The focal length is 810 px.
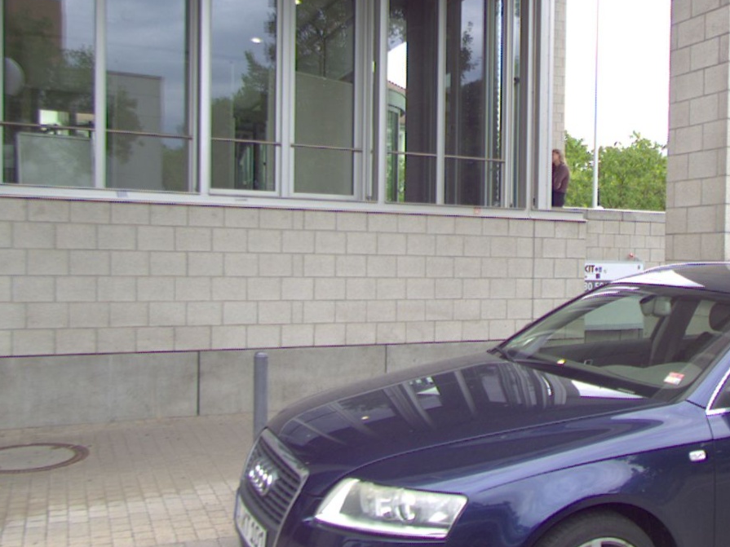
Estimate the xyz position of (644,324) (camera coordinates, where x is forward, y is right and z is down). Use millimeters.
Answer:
(4725, 1683, 296)

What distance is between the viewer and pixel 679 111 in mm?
6100

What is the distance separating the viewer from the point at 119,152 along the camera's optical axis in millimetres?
8321

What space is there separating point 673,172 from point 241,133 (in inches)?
179

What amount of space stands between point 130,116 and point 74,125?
1423mm

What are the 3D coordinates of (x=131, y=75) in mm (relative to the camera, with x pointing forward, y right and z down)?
(8319, -2298, -1905)

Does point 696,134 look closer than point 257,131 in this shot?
Yes

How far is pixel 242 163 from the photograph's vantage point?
767cm

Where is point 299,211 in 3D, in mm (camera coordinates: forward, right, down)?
(7253, -561, -528)

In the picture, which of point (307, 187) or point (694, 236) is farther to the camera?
point (307, 187)

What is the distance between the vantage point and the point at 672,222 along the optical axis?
6.18 metres

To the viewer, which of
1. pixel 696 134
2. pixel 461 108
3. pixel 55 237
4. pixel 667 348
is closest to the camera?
pixel 667 348

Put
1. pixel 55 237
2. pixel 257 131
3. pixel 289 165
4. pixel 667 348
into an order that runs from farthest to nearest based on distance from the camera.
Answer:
pixel 289 165 > pixel 257 131 > pixel 55 237 > pixel 667 348

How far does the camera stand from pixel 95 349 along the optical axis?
6679 mm

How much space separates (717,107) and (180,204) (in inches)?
169

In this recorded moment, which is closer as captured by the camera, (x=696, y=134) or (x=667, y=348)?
(x=667, y=348)

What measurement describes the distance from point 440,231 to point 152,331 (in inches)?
108

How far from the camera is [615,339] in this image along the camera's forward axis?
4.51 metres

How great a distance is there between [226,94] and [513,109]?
2.96m

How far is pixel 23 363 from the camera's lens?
6.51 m

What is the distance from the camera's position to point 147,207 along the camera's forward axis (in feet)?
22.3

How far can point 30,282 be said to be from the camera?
21.4ft

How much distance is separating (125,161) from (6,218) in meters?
2.04
